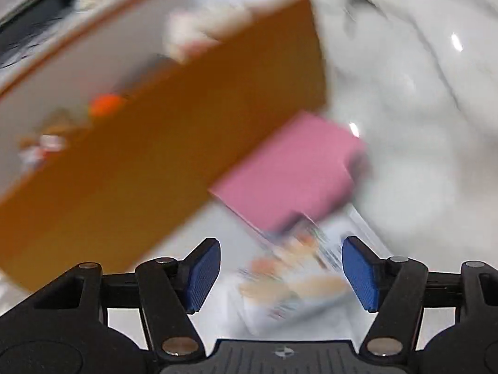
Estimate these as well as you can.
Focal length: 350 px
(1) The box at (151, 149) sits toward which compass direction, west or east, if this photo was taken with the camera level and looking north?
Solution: west
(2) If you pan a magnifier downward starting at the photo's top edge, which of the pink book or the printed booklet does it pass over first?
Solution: the pink book
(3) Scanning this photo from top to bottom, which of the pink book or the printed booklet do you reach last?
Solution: the printed booklet
